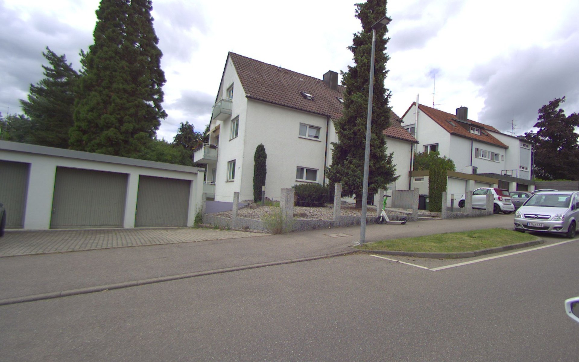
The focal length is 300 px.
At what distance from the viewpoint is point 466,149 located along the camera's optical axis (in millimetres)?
32218

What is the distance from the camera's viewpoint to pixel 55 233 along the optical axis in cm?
920

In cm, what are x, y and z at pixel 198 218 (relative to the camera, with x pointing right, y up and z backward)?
(-432, -159, -1373)

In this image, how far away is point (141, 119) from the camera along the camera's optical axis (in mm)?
28678

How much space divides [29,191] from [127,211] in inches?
121

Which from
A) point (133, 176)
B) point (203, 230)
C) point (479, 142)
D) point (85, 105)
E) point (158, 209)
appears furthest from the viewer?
point (479, 142)

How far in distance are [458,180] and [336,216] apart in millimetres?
14890

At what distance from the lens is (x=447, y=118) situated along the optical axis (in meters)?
34.4

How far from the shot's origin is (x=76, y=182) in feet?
36.3

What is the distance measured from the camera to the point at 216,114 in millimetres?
21293

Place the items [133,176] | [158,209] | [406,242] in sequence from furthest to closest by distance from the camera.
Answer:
[158,209], [133,176], [406,242]

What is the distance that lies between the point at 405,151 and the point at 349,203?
8.61 metres

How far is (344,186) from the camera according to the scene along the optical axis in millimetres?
13930

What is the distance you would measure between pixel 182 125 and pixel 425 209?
26855 millimetres

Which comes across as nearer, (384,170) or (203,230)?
(203,230)

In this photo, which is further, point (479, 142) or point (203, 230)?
point (479, 142)

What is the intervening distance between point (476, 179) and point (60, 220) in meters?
25.3

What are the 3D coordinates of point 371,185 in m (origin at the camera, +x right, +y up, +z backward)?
(3.79, -0.08, -14.05)

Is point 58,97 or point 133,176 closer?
point 133,176

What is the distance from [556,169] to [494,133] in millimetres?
9199

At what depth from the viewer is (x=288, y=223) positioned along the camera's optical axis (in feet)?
32.0

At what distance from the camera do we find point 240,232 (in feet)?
32.3

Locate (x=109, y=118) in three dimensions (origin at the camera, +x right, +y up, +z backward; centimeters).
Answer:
(-1634, 554, -2659)
